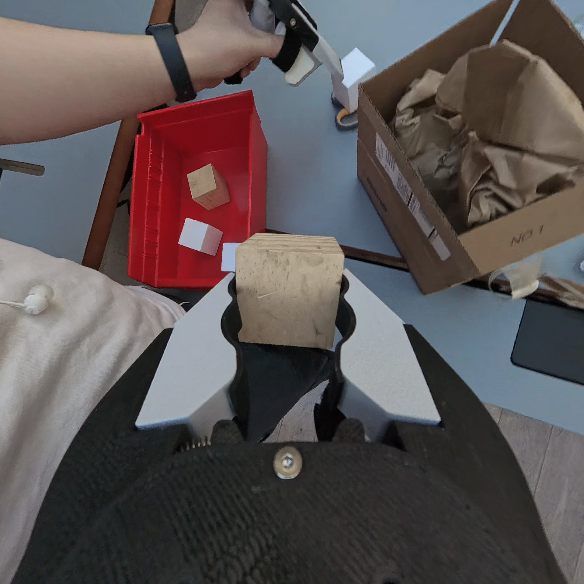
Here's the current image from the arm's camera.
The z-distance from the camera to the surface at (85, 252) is 42 centimeters.
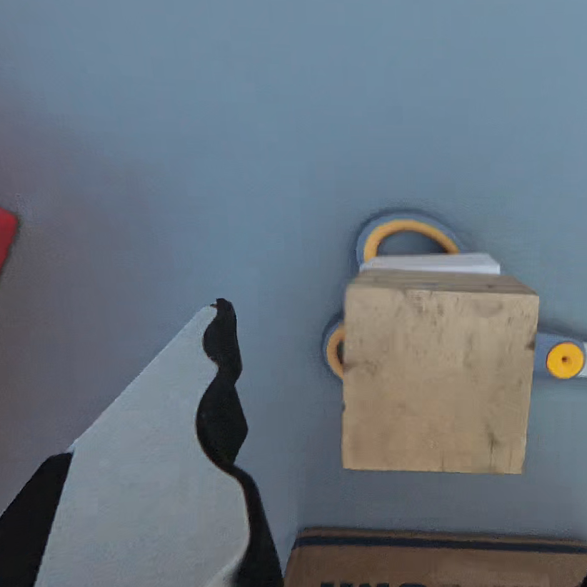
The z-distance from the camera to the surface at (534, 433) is 26 centimeters.
